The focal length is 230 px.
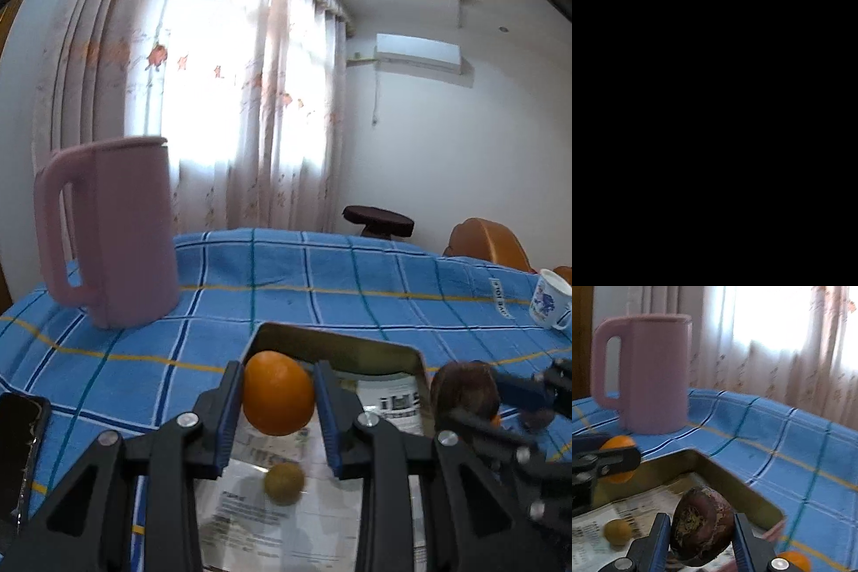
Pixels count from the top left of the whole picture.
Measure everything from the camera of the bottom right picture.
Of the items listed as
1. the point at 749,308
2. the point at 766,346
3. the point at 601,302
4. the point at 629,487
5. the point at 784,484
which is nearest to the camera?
the point at 629,487

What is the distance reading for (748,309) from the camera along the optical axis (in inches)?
40.81

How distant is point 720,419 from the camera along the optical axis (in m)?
0.457

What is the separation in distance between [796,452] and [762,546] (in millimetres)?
307

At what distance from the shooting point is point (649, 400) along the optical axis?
1.278 feet

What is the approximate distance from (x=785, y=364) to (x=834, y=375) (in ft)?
1.572

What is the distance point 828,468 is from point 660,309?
860mm

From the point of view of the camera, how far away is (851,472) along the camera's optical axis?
0.322 m

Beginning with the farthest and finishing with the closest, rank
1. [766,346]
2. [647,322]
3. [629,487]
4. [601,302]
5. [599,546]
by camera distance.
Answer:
[766,346], [601,302], [647,322], [629,487], [599,546]

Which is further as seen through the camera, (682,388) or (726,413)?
(726,413)

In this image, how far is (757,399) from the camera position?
1.516ft

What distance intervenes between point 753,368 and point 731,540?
1.204 m

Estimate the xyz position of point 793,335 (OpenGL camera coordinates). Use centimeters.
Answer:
(45.8, 55.4, -121.8)

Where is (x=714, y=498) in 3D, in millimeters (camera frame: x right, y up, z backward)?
(0, -34, -110)

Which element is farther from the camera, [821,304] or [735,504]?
[821,304]

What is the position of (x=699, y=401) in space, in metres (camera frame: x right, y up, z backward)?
(-0.034, 0.061, -0.505)

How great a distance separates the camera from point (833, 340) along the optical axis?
1304 mm

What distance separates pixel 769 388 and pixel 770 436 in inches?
36.42

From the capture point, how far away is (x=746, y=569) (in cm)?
7.4

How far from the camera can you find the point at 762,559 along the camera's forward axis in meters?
0.077

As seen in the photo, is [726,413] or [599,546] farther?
[726,413]

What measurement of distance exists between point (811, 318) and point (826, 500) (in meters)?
1.256

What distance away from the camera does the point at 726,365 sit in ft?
3.604
